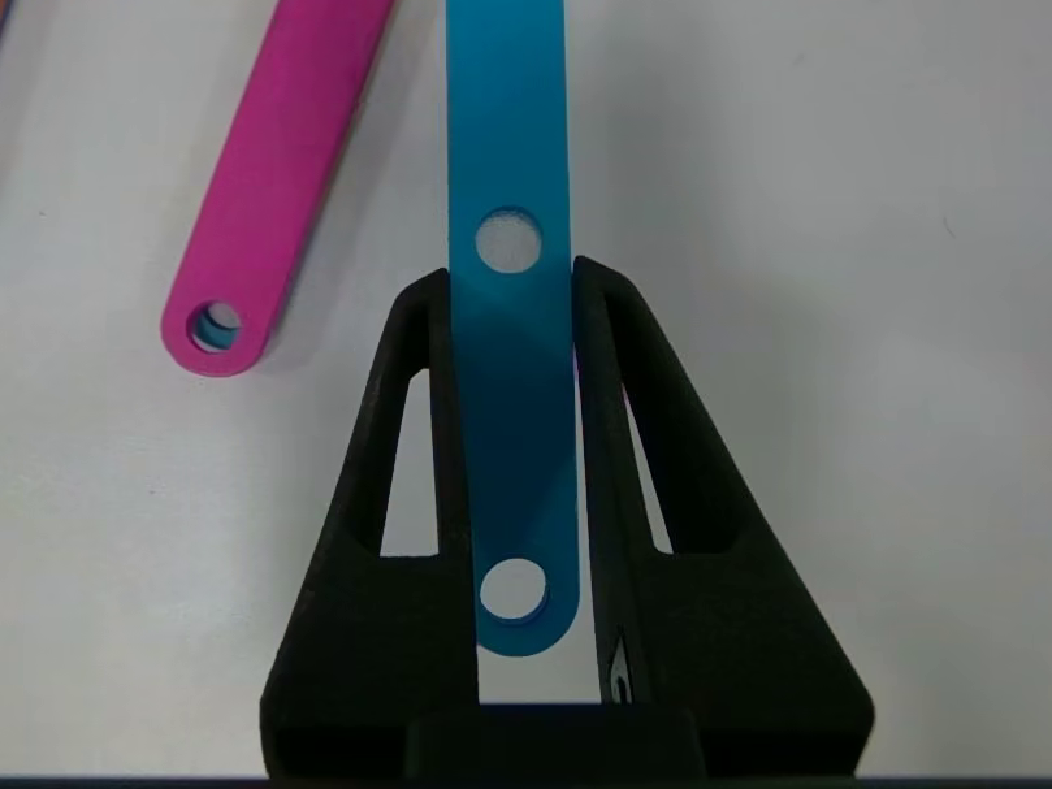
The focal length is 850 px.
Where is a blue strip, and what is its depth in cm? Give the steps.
Position in the image: (506, 112)
Edges: (449, 261), (572, 258)
Size in the image = √((572 - 449)² + (261 - 258)²) = 123 px
Actual size ≈ 1.9 cm
Depth = focal length × actual size / size in the image = 850 × 1.9 / 123 = 13.1 cm
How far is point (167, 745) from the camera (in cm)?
15.7
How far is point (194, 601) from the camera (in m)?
0.16
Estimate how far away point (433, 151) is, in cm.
16.9
